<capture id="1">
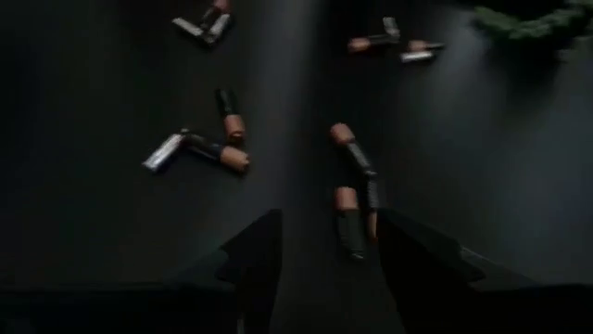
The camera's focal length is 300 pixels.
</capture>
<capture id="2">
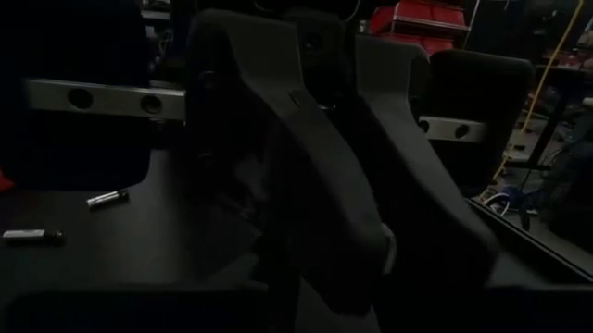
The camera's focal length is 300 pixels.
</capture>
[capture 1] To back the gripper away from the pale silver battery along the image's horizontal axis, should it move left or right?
Right
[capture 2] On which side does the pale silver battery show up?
Left
